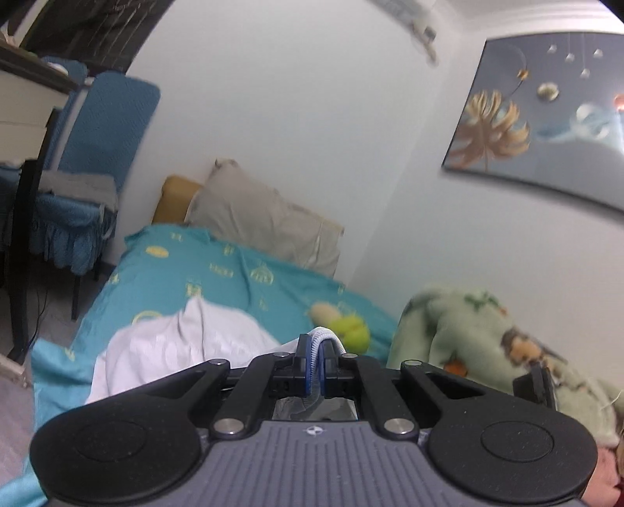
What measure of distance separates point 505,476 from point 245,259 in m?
1.08

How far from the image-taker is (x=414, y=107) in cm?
151.6

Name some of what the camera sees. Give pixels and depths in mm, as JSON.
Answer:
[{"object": "beige pillow", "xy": [265, 222], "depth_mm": 1236}, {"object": "white garment", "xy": [183, 351], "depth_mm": 327}]

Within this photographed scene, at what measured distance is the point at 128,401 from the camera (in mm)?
60

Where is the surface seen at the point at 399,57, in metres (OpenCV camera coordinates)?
(0.516, -1.311, 1.364)

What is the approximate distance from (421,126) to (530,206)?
95.2 cm

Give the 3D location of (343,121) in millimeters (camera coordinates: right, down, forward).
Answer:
(150, -812, 1414)

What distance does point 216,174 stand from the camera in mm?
1203

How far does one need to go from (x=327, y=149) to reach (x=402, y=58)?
32.13 inches

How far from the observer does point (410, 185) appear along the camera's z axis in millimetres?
1553

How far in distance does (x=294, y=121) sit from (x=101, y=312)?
4.148 feet

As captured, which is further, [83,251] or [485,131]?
[485,131]

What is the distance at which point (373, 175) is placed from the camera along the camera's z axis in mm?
1585

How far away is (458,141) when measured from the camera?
50.70 inches

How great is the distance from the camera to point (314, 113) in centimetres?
135.2

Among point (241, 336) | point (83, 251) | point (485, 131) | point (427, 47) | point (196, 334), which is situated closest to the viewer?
point (196, 334)

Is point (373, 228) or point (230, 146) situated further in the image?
point (373, 228)

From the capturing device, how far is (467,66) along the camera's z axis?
1.30 metres
